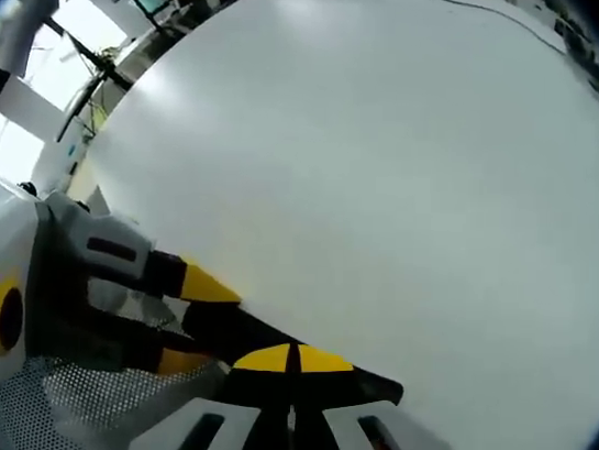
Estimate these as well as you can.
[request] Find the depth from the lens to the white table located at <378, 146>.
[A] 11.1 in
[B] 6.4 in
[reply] B
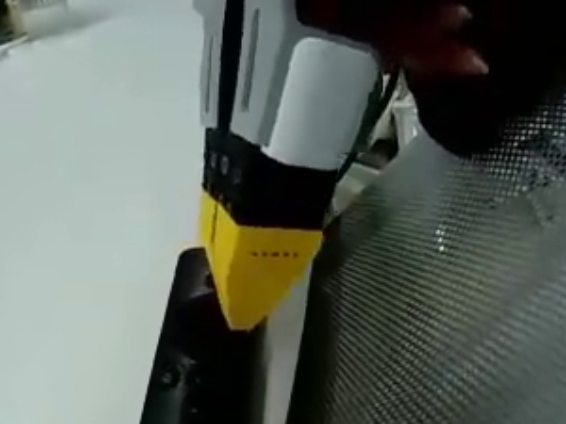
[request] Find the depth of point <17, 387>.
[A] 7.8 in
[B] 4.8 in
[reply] B
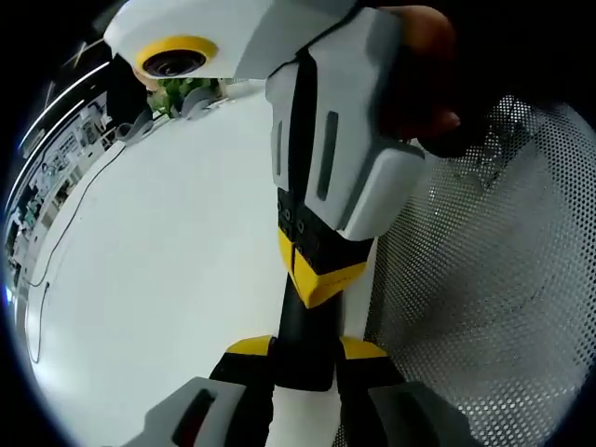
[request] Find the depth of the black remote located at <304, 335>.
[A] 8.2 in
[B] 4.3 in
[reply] B
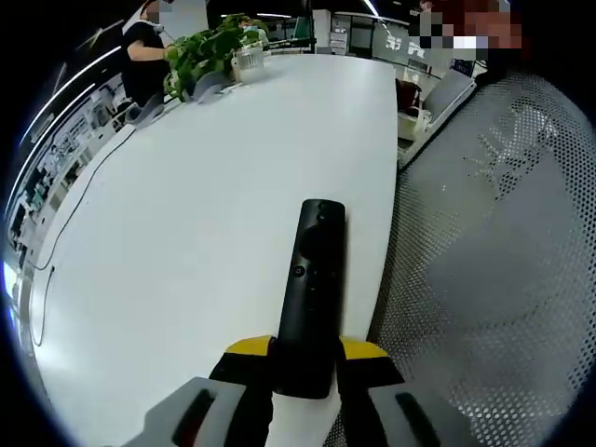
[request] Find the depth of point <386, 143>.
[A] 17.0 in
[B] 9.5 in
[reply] B
